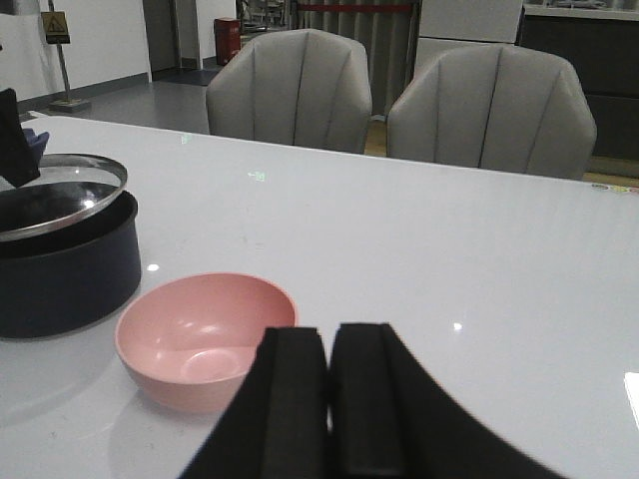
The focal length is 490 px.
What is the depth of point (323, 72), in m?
1.359
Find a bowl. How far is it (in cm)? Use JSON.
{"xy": [190, 336], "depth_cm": 40.8}
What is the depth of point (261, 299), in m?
0.427
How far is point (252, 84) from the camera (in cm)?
140.4
